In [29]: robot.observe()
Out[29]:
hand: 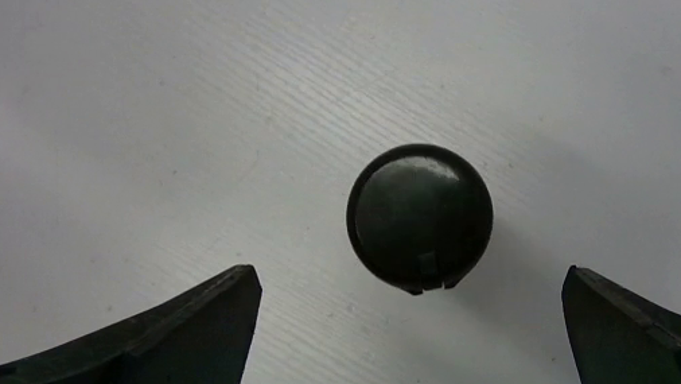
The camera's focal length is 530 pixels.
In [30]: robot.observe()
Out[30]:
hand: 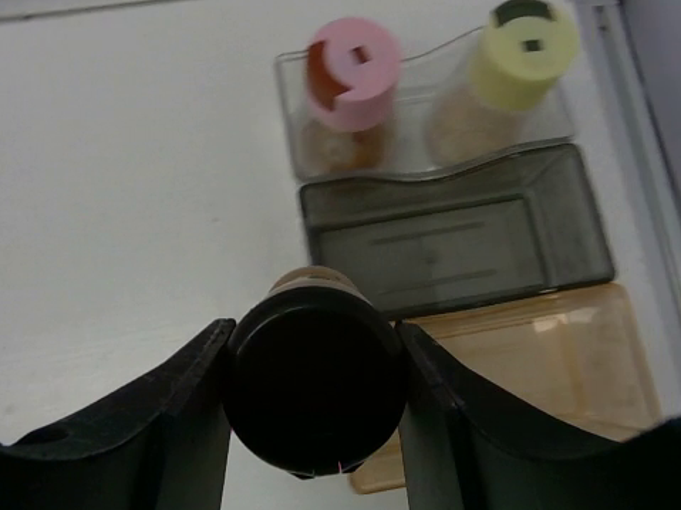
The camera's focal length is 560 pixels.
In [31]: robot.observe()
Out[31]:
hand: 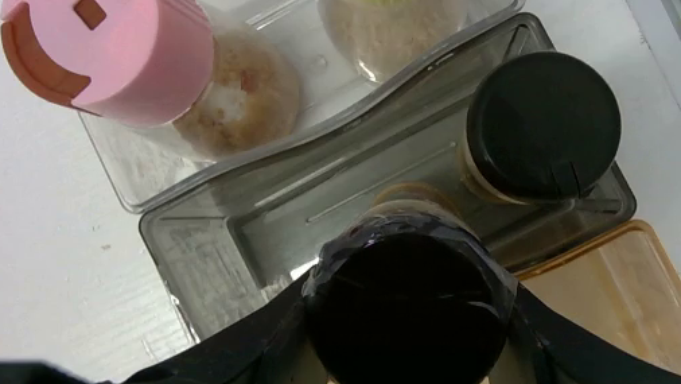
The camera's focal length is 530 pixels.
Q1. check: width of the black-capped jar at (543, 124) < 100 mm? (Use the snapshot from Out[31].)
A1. yes

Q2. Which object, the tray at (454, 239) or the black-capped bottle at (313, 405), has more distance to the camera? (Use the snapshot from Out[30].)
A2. Probably the tray.

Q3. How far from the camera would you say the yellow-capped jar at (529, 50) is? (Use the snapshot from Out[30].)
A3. The depth is 268 mm.

